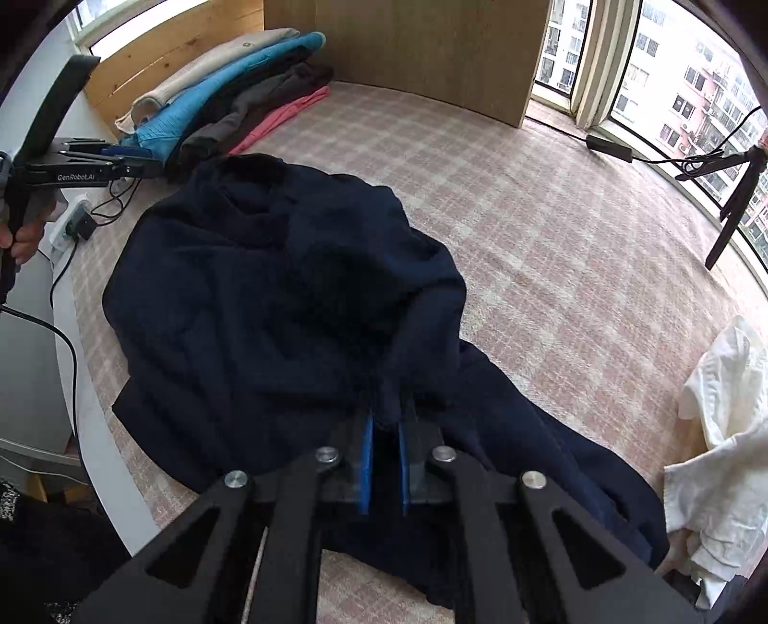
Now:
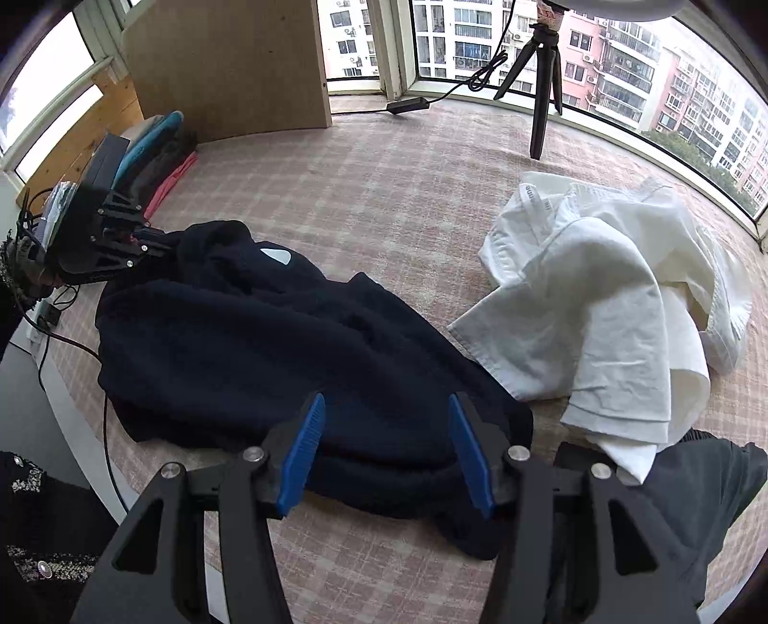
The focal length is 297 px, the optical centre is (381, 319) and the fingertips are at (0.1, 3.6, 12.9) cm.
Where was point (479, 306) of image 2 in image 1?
[698, 460]
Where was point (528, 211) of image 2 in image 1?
[738, 363]
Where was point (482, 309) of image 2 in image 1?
[697, 463]
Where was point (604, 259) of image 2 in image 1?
out of view
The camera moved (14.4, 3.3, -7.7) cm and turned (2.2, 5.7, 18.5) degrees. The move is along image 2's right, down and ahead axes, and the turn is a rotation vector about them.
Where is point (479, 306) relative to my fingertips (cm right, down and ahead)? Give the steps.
In image 1: (698, 460)
Lens distortion: too large to triangulate
Depth ~ 17.7 cm
Right of the camera ~ 6.1 cm
Down from the camera ~ -0.8 cm
From the fingertips = (right, down, depth) - fingertips = (6.1, -0.8, 17.7) - (0.1, 3.6, 12.9) = (6.0, -4.4, 4.8) cm
Between the fingers? no
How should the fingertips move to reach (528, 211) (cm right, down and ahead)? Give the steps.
In image 1: (738, 363)
Lens distortion: too large to triangulate
Depth ~ 19.2 cm
Right of the camera ~ 11.0 cm
Down from the camera ~ -8.1 cm
From the fingertips = (right, down, depth) - fingertips = (11.0, -8.1, 19.2) - (0.1, 3.6, 12.9) = (10.9, -11.7, 6.3) cm
Between the fingers? no
